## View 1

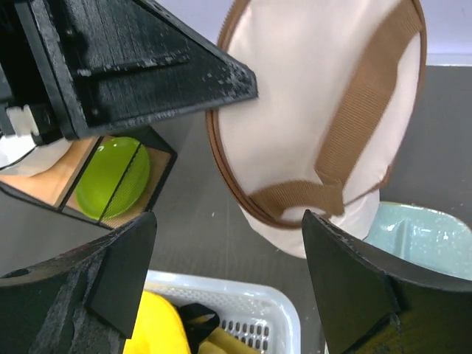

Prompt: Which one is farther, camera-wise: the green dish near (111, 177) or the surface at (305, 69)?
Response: green dish near (111, 177)

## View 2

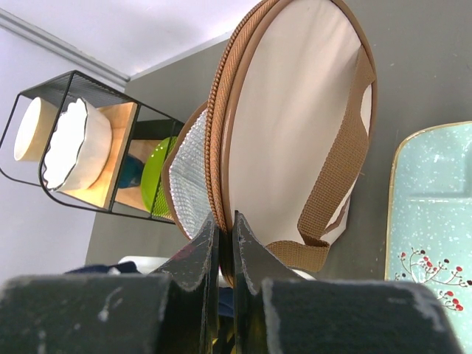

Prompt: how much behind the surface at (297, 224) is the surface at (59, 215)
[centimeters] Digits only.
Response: 56.8

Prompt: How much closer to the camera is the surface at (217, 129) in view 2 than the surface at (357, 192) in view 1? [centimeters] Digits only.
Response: 8.1

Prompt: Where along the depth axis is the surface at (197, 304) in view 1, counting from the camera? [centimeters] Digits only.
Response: 37.1

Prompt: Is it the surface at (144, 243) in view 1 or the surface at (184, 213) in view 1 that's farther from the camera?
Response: surface at (184, 213) in view 1

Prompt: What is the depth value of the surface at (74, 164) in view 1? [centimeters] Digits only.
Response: 34.4

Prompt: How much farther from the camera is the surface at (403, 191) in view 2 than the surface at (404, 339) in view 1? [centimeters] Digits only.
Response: 22.7

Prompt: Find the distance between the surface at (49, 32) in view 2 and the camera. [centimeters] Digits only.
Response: 70.5

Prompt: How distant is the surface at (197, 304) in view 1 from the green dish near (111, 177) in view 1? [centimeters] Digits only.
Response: 25.3

